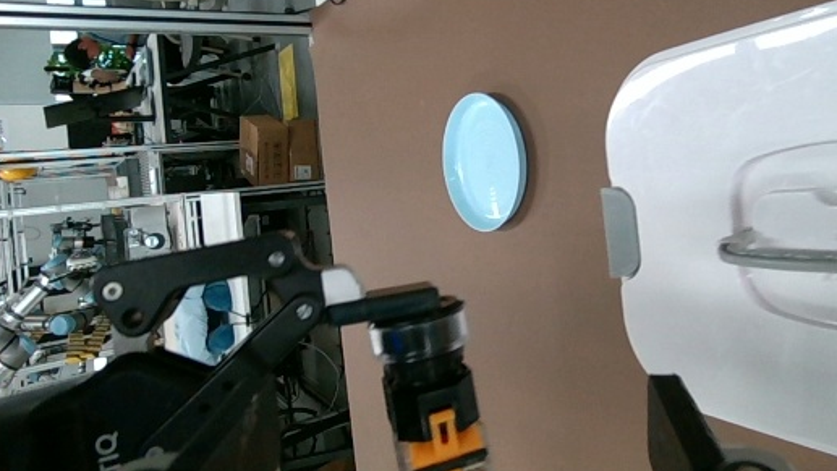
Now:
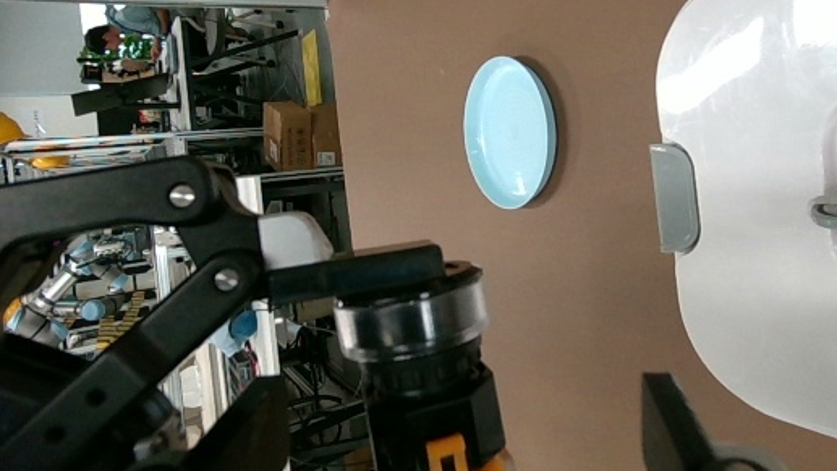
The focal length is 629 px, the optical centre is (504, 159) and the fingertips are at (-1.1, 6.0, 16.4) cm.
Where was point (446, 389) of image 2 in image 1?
[441, 380]
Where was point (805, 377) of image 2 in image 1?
[717, 377]
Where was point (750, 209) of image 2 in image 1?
[678, 244]
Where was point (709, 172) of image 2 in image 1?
[647, 213]
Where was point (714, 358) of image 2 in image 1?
[651, 363]
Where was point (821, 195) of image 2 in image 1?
[729, 235]
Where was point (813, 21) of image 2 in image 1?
[724, 99]
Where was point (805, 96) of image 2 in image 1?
[718, 157]
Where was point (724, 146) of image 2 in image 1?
[658, 192]
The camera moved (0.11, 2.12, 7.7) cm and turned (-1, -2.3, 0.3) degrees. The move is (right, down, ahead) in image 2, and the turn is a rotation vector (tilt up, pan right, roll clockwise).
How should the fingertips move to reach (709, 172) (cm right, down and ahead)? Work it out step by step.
Match in image 1: (647, 213)
Lens distortion: small
Without the rotation = (647, 213) rotated by (1, 2.3, -0.3) degrees = (674, 202)
Disparity in x = 674 - 709 = -35 px
Pixels from centre = 674 - 504 = 170 px
Depth = (focal length * move right - pixels from centre * move ahead) / disparity = (629 * 0.11 - 170 * 7.7) / (-35) = (69.19 - 1309) / (-35) = -1239.81 / (-35) = 35.4 cm
Right of the camera = (x - centre x) * depth / focal length = (709 - 504) * 35.4 / 629 = 11.5 cm
Down from the camera = (y - centre y) * depth / focal length = (172 - 159) * 35.4 / 629 = 0.7 cm
Offset = (right, down, depth) - fingertips = (11.5, 0.7, 35.4) - (-1.1, 6.0, 16.4) = (12.6, -5.3, 19.0) cm
Between the fingers? no
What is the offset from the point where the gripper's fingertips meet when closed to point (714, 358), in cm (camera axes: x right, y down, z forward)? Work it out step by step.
Match in image 1: (651, 363)
Lens distortion: small
Without the rotation = (651, 363) rotated by (1, 2.3, -0.3) degrees = (678, 352)
Disparity in x = 678 - 714 = -36 px
Pixels from centre = 678 - 504 = 174 px
Depth = (focal length * move right - pixels from centre * move ahead) / disparity = (629 * 0.11 - 174 * 7.7) / (-36) = (69.19 - 1339.8) / (-36) = -1270.61 / (-36) = 35.3 cm
Right of the camera ~ 11.9 cm
Down from the camera ~ 11.3 cm
Offset = (right, down, depth) - fingertips = (11.9, 11.3, 35.3) - (-1.1, 6.0, 16.4) = (13.0, 5.3, 18.9) cm
Between the fingers? no
